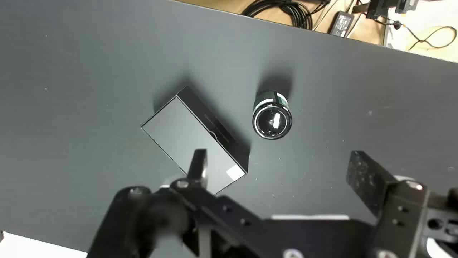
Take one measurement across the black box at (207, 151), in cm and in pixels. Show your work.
Physical size ≈ 19.4 cm
Endpoints: (164, 106), (234, 180)
Size in pixels = √((234 − 164)² + (180 − 106)²) = 102 px
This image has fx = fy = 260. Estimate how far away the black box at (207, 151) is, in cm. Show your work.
Distance from the camera = focal length × physical size ÷ size in pixels = 260 × 19.4 ÷ 102 = 49.5 cm
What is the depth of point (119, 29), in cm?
50.4
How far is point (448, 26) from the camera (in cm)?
85.6
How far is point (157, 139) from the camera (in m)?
0.497
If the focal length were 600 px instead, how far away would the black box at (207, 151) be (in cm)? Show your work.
Distance from the camera = focal length × physical size ÷ size in pixels = 600 × 19.4 ÷ 102 = 114.1 cm
